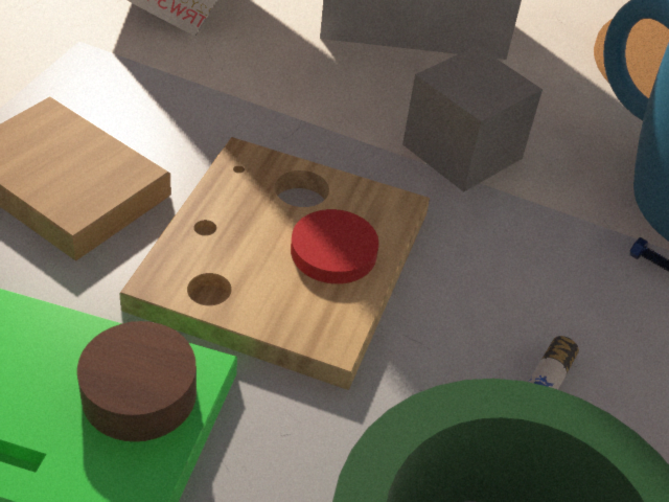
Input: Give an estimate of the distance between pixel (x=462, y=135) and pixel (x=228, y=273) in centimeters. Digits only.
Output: 11.9
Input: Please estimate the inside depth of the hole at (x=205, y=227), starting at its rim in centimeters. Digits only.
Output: 0.4
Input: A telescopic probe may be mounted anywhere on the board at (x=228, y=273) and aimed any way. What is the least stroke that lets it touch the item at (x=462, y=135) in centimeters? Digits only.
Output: 2.4
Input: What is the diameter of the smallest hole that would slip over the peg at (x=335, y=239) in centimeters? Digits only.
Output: 3.4
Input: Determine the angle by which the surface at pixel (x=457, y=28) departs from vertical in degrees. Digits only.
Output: 0
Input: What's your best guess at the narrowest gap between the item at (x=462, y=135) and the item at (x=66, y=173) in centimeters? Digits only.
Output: 11.0
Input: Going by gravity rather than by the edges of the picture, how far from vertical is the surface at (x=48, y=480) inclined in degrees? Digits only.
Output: 90
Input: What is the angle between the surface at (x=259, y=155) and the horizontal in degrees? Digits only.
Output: 0
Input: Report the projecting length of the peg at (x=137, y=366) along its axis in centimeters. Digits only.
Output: 1.5
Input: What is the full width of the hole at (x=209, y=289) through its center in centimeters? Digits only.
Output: 1.7
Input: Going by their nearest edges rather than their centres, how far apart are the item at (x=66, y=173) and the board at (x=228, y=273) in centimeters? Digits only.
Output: 1.1
